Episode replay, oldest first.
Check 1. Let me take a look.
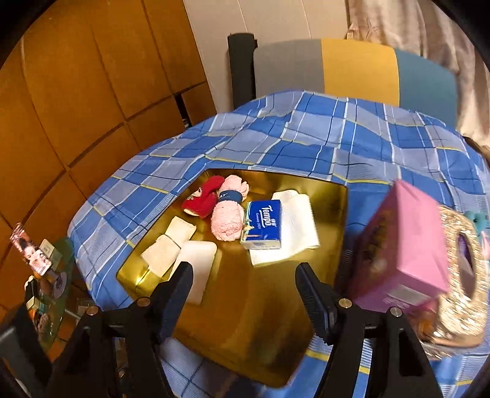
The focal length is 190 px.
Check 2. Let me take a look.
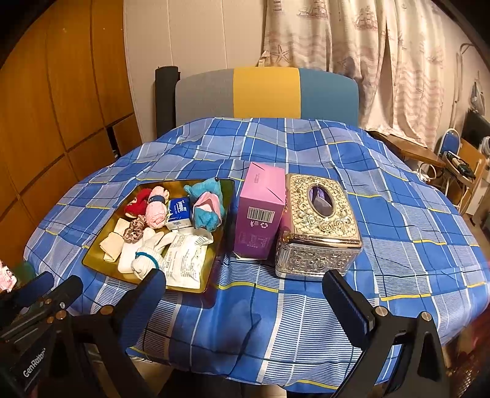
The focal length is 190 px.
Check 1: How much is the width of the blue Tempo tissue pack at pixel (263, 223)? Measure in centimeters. 4.8 centimetres
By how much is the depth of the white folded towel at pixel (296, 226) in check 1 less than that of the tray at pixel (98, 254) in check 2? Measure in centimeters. 4.7 centimetres
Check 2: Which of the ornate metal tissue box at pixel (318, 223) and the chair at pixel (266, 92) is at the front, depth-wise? the ornate metal tissue box
